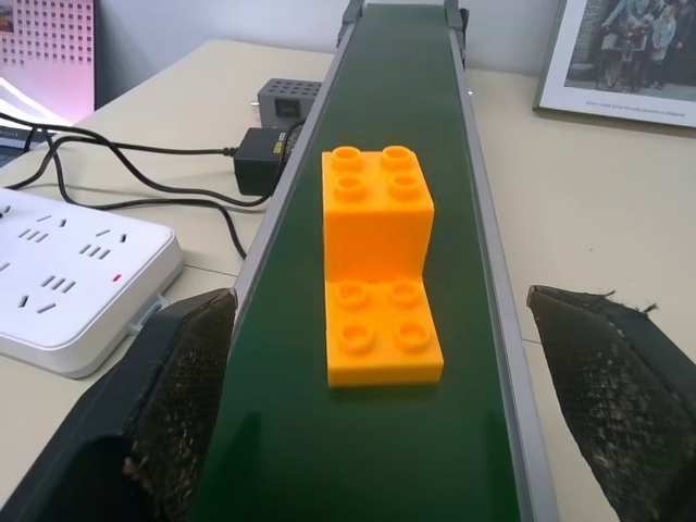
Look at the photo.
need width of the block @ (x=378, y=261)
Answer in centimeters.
Approx. 3.0cm.

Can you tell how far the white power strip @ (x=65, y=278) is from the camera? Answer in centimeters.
Approx. 21.8cm.

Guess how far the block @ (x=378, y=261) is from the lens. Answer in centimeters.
Approx. 12.8cm.

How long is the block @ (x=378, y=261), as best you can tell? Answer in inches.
Approx. 2.9in.

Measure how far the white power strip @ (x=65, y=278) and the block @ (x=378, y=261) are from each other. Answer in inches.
Approx. 7.0in.

